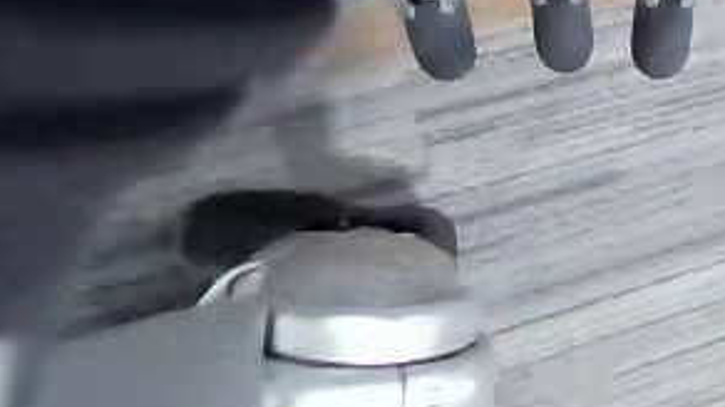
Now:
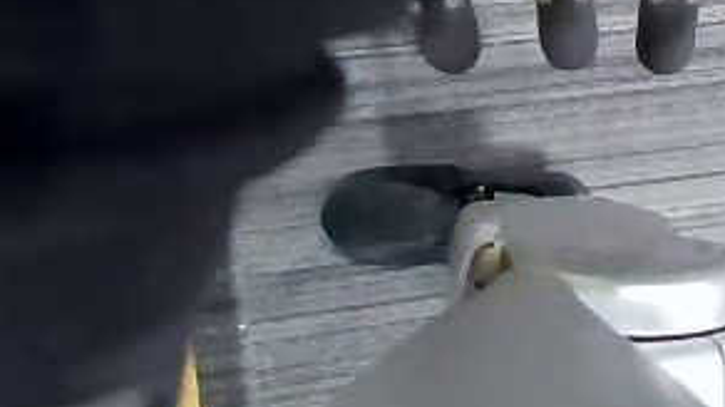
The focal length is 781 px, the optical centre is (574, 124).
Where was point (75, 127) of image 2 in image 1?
on the gripper
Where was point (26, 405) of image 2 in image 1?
on the gripper
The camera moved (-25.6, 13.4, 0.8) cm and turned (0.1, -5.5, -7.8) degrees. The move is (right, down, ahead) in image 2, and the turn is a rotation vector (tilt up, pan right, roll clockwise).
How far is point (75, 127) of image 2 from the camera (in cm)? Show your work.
Same point in image 1: it moves with the camera, so can't triangulate
Depth ≈ 5.3 cm
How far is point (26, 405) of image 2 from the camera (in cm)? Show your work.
Same point in image 1: it moves with the camera, so can't triangulate
Depth ≈ 5.7 cm
